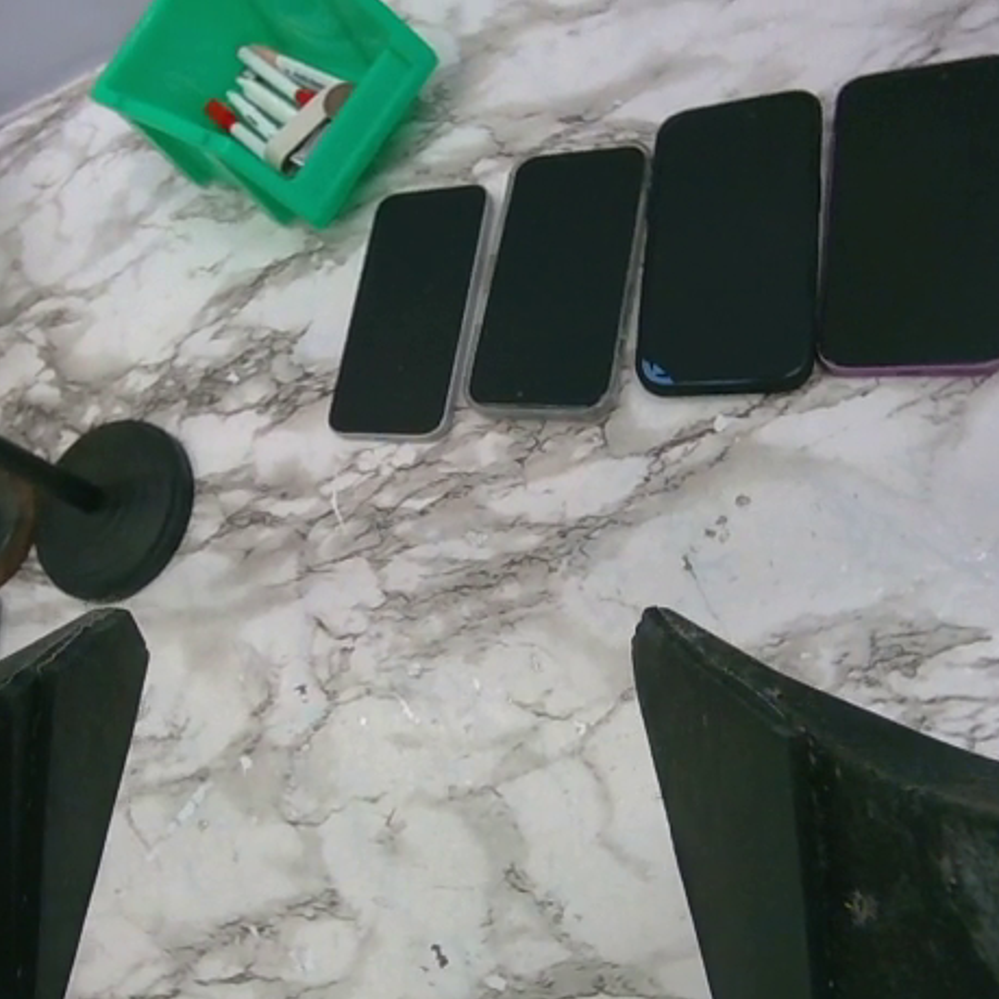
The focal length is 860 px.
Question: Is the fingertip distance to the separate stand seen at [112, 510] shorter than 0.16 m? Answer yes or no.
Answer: No

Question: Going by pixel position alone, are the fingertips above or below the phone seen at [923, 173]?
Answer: The fingertips appear below the phone seen at [923, 173] in the 2D image.

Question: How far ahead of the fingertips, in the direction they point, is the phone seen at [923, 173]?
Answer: The fingertips would draw even with the phone seen at [923, 173] after a forward move of 26.4 cm.

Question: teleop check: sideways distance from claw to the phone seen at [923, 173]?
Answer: The sideways correction needed to align the end effector with the phone seen at [923, 173] is 22.4 cm to the right.

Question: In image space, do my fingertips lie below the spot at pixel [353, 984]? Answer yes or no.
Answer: No.

